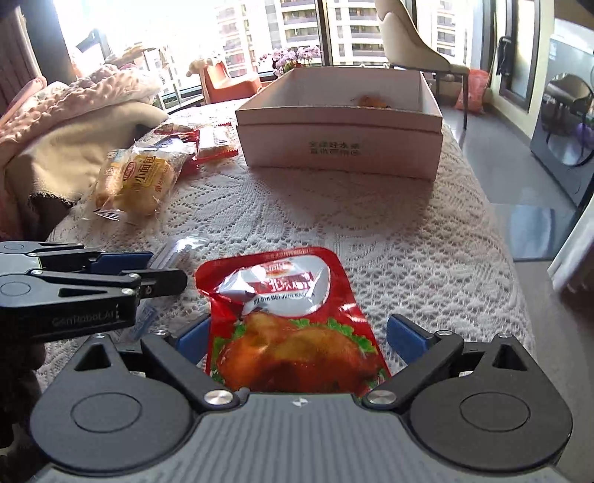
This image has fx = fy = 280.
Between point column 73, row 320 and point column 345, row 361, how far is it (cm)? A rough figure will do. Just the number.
12
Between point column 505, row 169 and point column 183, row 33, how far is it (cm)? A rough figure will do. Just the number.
267
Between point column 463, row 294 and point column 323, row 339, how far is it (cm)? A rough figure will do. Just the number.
11
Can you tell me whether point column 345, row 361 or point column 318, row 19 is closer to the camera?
point column 345, row 361
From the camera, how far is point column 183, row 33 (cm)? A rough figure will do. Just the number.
173
